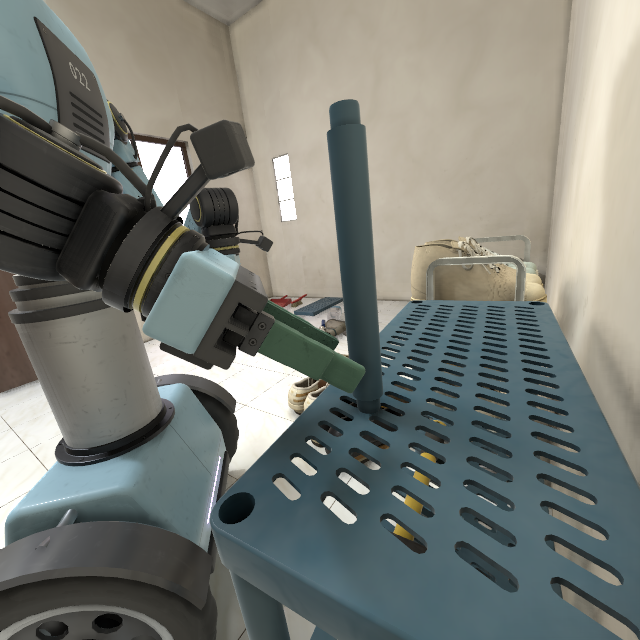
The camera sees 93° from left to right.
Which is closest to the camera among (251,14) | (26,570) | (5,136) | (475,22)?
(5,136)

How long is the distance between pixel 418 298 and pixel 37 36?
29.85 inches

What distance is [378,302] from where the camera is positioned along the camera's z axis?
8.944ft

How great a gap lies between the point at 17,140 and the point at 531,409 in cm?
35.9

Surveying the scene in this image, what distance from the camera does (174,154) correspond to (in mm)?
2547

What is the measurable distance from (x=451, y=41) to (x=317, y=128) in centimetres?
111.5

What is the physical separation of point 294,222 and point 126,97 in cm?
157.1

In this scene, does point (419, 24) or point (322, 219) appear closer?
point (419, 24)

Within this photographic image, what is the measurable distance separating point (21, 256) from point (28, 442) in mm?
1602

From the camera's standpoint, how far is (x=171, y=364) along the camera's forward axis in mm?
1879

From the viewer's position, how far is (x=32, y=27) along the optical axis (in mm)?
358

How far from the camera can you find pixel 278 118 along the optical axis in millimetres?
2812

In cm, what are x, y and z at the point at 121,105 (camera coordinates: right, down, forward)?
(-141.8, -153.2, 214.9)

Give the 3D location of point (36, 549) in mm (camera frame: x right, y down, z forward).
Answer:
(-351, 284, 372)

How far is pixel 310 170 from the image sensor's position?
9.150ft

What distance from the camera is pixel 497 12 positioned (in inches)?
70.40

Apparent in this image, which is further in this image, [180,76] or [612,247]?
[180,76]

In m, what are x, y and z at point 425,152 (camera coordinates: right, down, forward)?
(0.778, -1.235, 2.220)

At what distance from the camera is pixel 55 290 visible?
0.445 meters

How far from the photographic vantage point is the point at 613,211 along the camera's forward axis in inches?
14.49

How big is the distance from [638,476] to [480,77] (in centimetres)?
250.0

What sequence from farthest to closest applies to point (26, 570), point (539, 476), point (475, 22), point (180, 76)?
point (180, 76)
point (475, 22)
point (26, 570)
point (539, 476)

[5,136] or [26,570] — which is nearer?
[5,136]
